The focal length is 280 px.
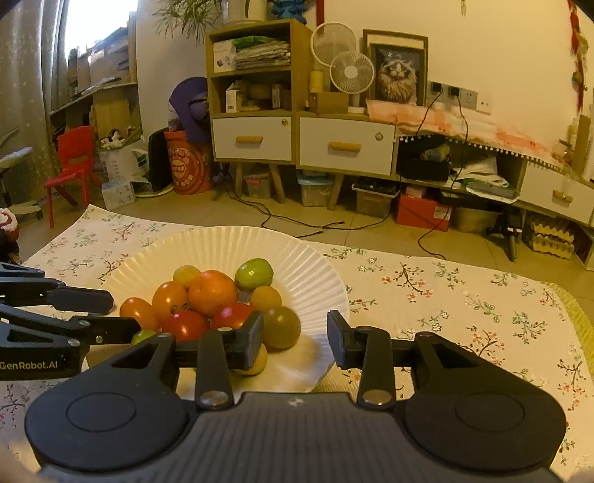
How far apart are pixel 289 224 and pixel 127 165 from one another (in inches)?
41.59

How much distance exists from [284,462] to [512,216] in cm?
121.5

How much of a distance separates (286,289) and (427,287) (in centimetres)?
14.2

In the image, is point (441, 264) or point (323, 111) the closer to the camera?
point (441, 264)

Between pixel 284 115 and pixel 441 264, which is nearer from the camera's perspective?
pixel 441 264

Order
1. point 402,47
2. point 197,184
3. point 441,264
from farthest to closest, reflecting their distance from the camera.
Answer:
1. point 197,184
2. point 402,47
3. point 441,264

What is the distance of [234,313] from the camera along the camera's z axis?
19.1cm

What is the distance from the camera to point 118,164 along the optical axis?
4.242ft

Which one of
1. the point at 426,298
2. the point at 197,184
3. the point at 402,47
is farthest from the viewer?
the point at 197,184

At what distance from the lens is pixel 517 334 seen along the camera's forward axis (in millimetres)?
193

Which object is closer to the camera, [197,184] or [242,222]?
[242,222]

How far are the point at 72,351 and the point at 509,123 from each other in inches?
58.71

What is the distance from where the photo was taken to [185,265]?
238 millimetres

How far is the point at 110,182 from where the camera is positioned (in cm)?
128.6

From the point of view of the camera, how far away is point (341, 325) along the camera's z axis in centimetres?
11.6

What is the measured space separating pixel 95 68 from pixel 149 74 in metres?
0.773

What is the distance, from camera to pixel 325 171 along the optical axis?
3.470 feet

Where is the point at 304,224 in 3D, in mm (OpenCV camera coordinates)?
(39, -110, 1071)

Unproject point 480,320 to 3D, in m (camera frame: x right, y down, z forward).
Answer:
(0.178, 0.064, 0.215)

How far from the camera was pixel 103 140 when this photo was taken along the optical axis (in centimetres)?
128.4

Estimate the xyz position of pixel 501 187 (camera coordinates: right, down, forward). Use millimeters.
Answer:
(779, -245, 807)

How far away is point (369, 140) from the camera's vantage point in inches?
36.64
